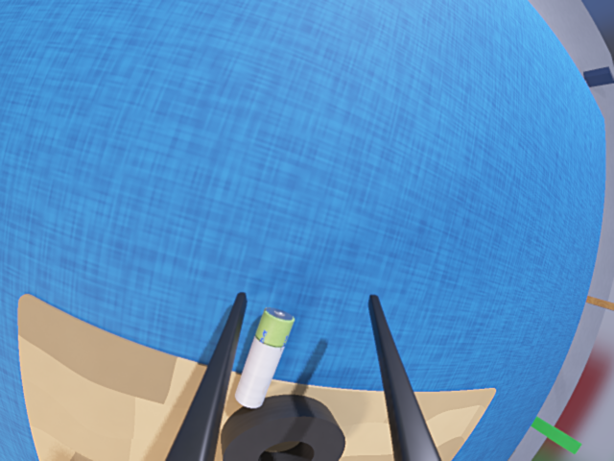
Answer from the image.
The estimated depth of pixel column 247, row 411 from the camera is 123 mm.
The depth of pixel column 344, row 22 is 123 mm.
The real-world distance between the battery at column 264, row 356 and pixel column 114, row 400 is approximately 92 mm.
